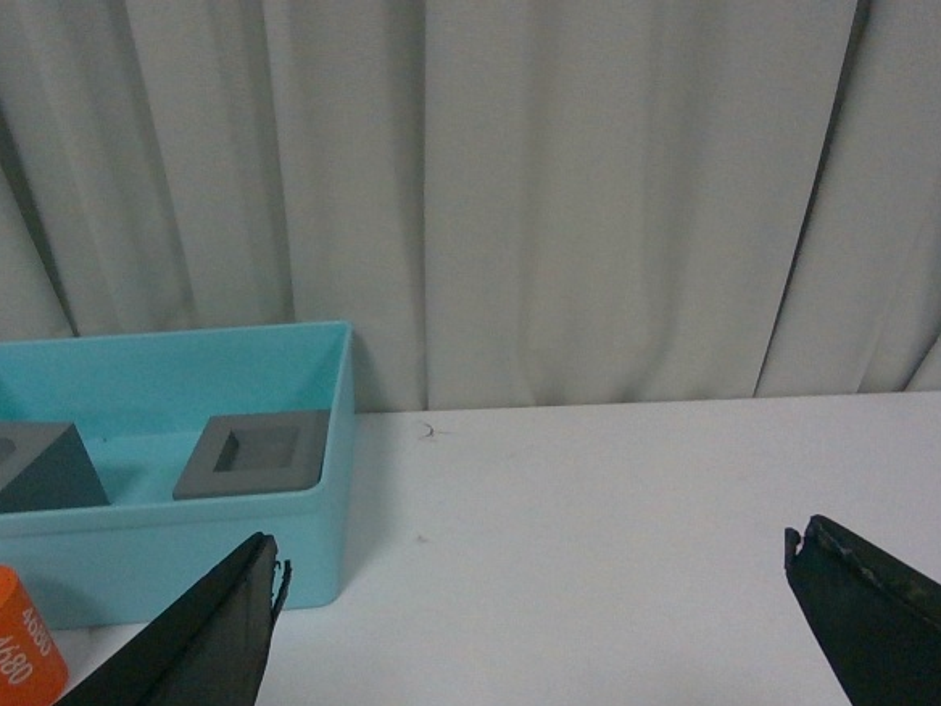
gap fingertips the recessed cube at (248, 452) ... 37.9 cm.
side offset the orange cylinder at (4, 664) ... Left: 24.6 cm.
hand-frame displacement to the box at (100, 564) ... Left: 22.0 cm, down: 20.6 cm, forward: 19.8 cm.
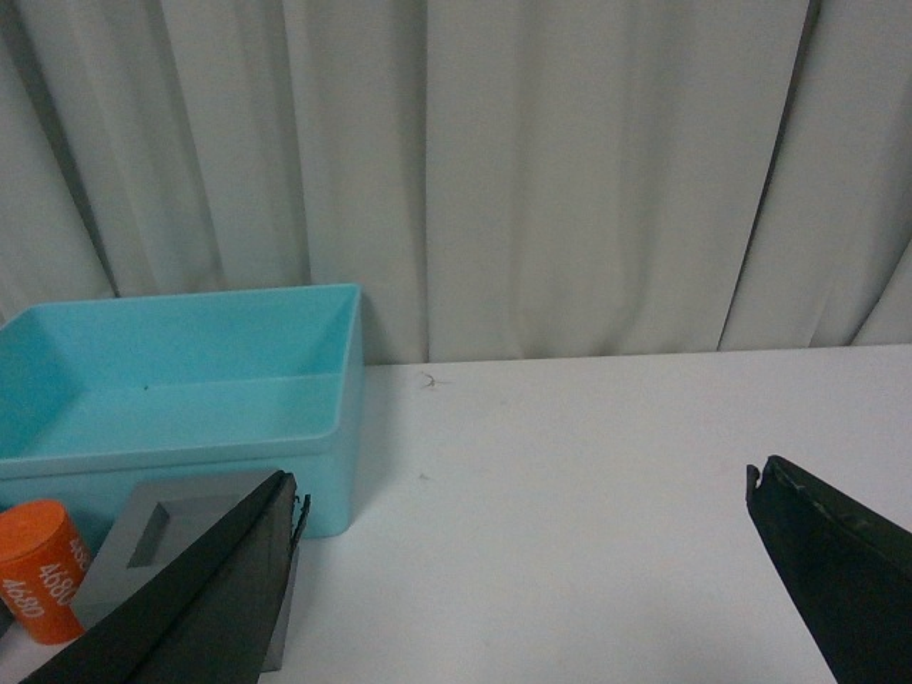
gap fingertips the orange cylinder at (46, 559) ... 34.5 cm.
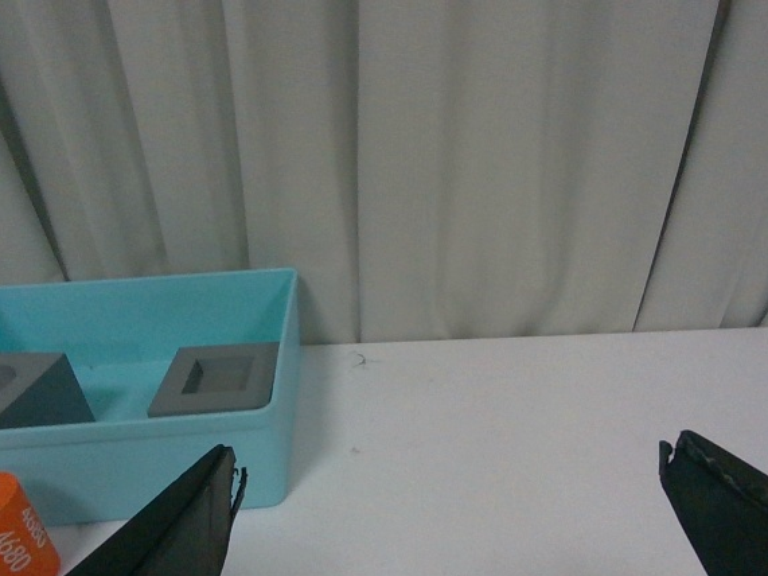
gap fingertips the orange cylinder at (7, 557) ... 35.9 cm.
